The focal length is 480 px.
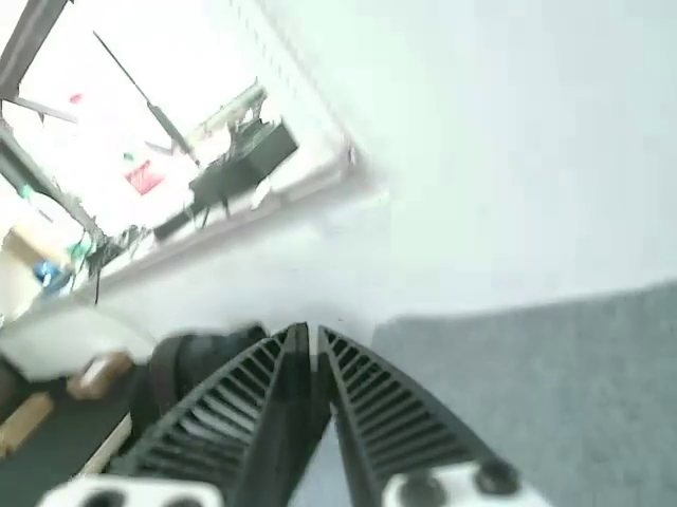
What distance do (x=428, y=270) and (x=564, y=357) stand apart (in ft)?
0.601

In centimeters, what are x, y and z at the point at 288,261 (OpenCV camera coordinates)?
(-7.1, 1.0, 69.9)

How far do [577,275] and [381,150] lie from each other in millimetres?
255

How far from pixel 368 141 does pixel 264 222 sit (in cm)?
21.6

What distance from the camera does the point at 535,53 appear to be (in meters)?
0.408

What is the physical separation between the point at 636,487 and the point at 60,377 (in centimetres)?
156.4

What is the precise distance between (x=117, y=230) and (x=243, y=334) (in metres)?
0.718

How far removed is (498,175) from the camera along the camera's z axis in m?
0.489

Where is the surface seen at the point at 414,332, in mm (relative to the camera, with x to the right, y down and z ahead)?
(108, 109, 667)

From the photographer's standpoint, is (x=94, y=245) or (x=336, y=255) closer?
(x=336, y=255)

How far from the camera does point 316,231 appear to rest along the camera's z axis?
638 mm

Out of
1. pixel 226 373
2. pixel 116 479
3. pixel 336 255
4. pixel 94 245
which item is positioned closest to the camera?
pixel 116 479

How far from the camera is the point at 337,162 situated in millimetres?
530

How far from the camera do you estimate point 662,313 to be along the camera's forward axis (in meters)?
0.465

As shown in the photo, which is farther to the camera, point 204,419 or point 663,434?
point 663,434

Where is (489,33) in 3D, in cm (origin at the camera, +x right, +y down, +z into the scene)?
(13.1, -19.0, 41.1)

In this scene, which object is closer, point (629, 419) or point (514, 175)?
point (629, 419)

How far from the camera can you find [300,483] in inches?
21.84

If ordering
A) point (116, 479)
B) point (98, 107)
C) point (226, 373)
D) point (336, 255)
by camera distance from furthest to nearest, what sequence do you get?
1. point (98, 107)
2. point (336, 255)
3. point (226, 373)
4. point (116, 479)

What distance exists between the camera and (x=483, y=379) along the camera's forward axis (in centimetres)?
53.0

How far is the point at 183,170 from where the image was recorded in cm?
100.8

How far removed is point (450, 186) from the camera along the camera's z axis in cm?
51.7

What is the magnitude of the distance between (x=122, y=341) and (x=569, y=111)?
1.032 m
